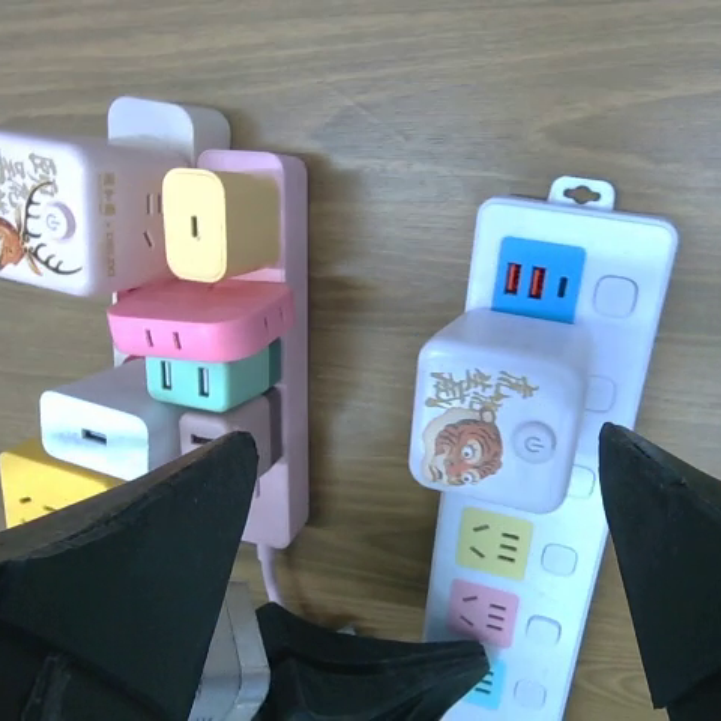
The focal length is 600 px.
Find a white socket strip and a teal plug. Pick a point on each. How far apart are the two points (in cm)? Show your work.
White socket strip: pixel (514, 571), depth: about 28.1 cm
Teal plug: pixel (208, 386), depth: about 23.8 cm
Gap in the image plane: about 15.6 cm
Depth gap = 28.1 - 23.8 = 4.3 cm
Distance = sqrt(gap in the image plane^2 + depth gap^2) = sqrt(15.6^2 + 4.3^2) = 16.2 cm
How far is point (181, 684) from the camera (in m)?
0.107
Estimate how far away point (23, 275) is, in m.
0.219
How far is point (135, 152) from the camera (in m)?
0.226
